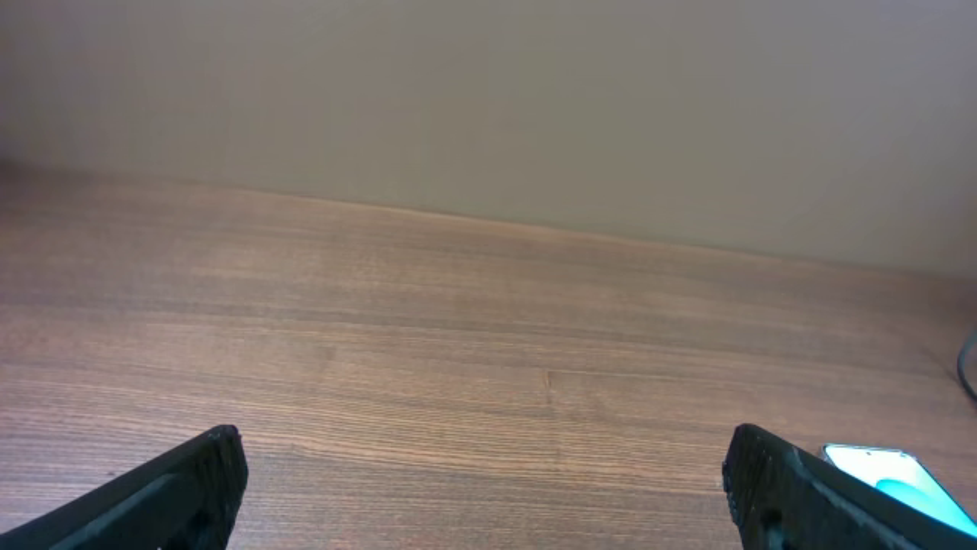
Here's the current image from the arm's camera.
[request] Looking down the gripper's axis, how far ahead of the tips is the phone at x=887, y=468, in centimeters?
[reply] 17.6 centimeters forward.
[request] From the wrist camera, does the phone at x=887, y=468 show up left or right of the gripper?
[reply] Pretty sure it's right.
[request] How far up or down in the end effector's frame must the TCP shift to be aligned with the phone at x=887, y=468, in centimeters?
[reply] You'd move 19.6 centimeters down.
